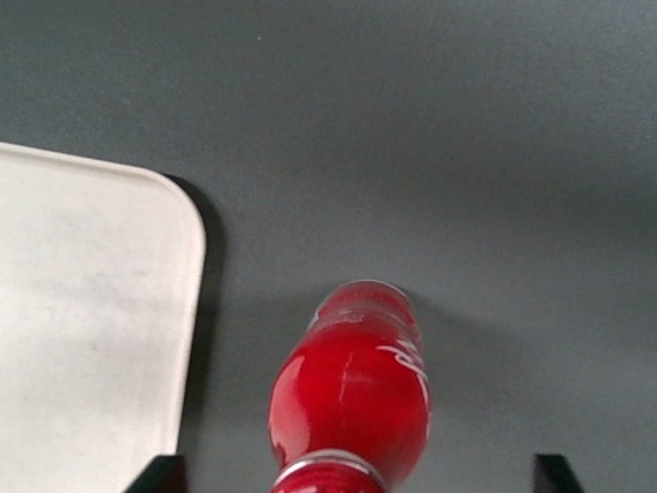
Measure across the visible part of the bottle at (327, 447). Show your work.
Real size ~ 4.0 cm
Endpoints: (272, 443), (419, 455)
Size in pixels = sqrt((419 - 272)**2 + (455 - 443)**2) = 147 px
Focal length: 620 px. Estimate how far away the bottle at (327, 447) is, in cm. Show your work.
Depth = focal length * real size / size in pixels = 620 * 4.0 / 147 = 16.9 cm
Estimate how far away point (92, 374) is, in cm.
29.7
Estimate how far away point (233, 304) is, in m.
0.296
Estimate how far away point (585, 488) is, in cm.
31.1
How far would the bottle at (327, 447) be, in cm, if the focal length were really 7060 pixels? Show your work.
Depth = focal length * real size / size in pixels = 7060 * 4.0 / 147 = 192.1 cm
